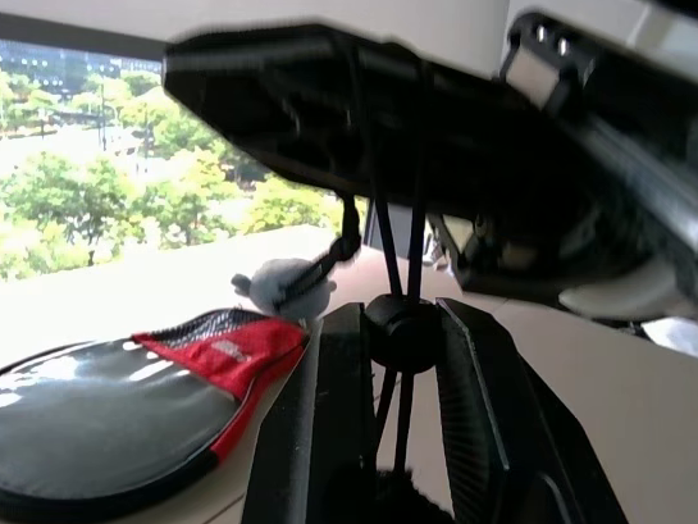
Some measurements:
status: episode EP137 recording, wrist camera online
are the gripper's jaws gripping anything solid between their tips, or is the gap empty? the jaws look to be around a round black piece with dark cords running through it.
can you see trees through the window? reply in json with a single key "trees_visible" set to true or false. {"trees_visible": true}
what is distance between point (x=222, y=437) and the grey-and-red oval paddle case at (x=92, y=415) 9.2 centimeters
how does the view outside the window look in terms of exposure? it's very bright and partly washed out.
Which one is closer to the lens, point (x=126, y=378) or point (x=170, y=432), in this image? point (x=170, y=432)
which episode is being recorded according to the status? the episode being recorded is EP137.
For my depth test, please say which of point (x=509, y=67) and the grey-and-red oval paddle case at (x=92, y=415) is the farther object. the grey-and-red oval paddle case at (x=92, y=415)
